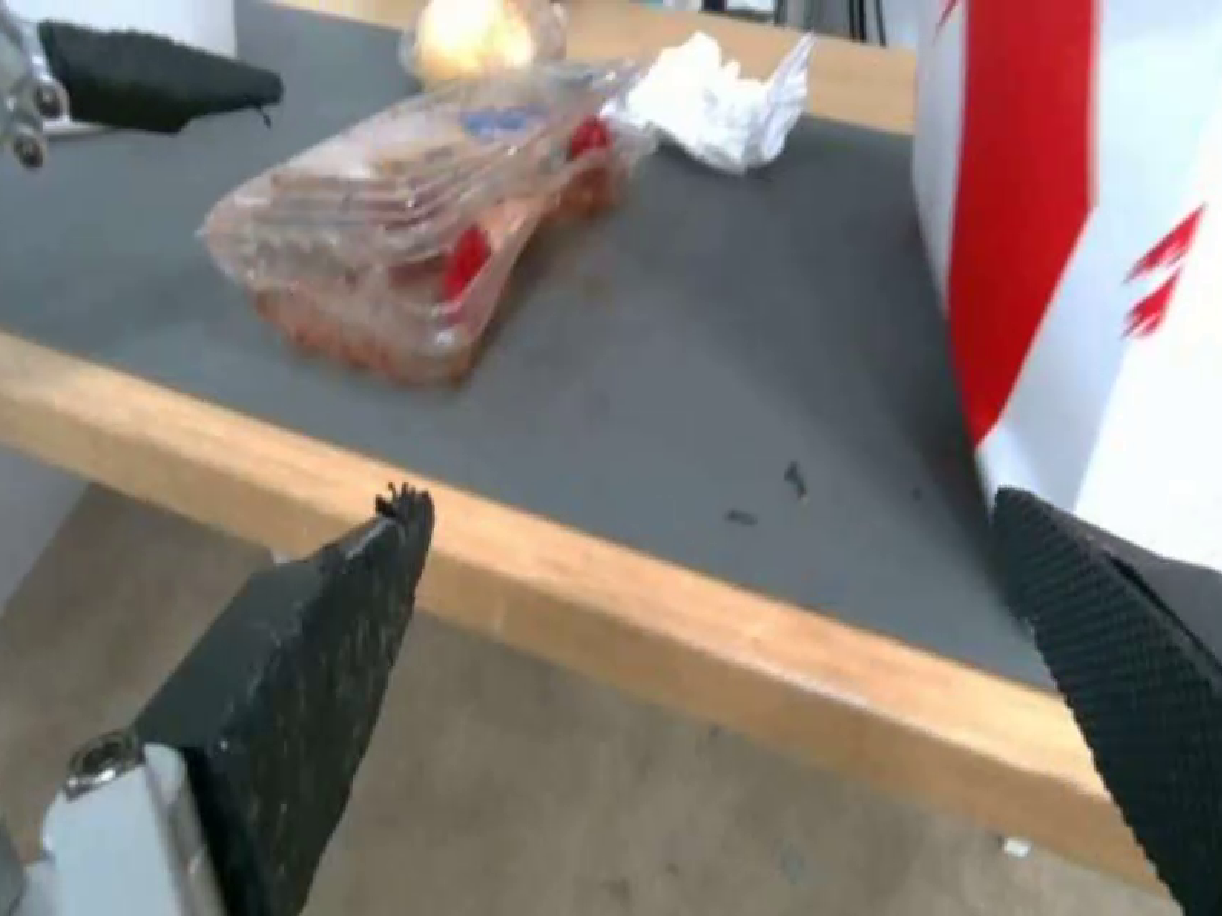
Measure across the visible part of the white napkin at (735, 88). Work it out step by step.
True span: about 9.2 cm
Edges: (661, 53), (797, 118)
Span in the image = sqrt((797 - 661)^2 + (118 - 53)^2) = 151 px
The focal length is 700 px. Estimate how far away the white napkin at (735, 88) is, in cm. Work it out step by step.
Distance from the camera = focal length * true span / span in the image = 700 * 9.2 / 151 = 42.6 cm
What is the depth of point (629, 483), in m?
0.239
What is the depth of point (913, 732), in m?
0.190
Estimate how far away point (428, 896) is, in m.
0.951
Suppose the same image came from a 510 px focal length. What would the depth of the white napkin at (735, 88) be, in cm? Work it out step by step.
Distance from the camera = focal length * true span / span in the image = 510 * 9.2 / 151 = 31.1 cm
